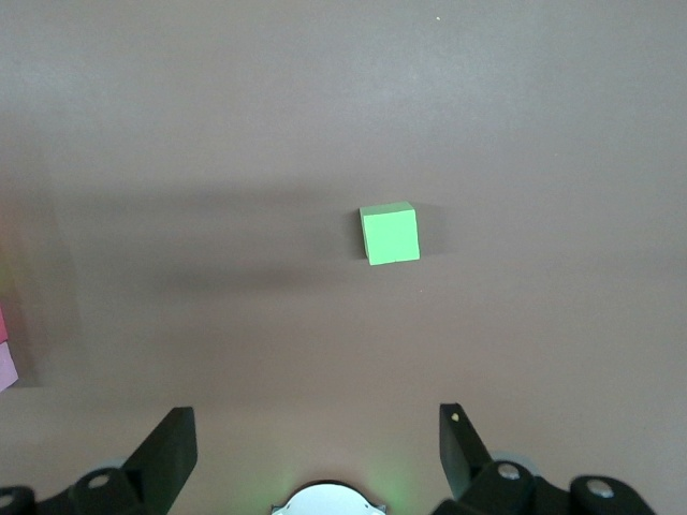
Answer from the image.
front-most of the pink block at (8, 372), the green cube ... green cube
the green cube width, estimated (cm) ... 6
